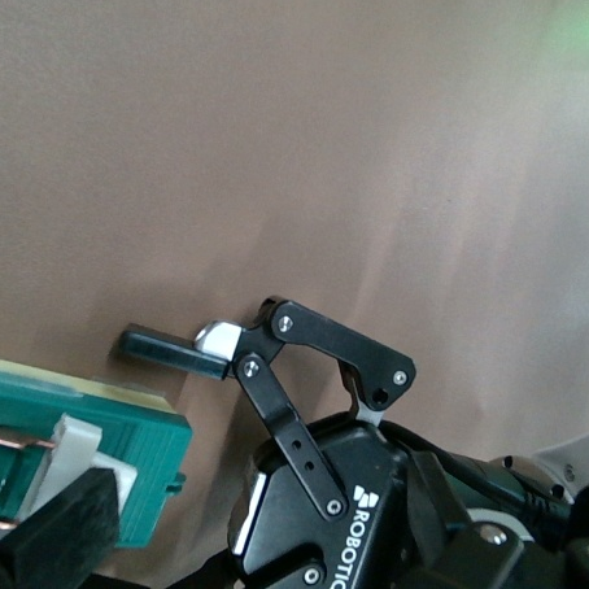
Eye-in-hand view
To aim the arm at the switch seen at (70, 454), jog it 49 millimetres to the left and 16 millimetres up.
